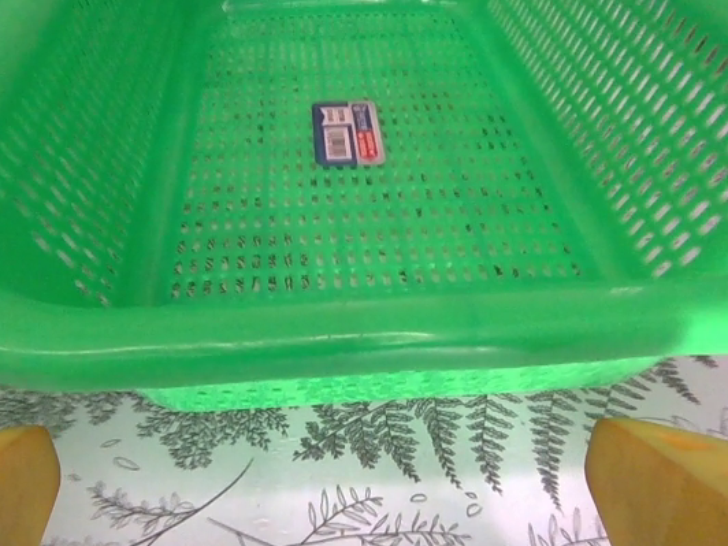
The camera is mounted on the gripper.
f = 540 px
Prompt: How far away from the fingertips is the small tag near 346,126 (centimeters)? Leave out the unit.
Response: 21.6

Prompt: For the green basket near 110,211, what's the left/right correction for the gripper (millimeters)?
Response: 81 to the left

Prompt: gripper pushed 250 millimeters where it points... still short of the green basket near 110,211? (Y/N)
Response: N

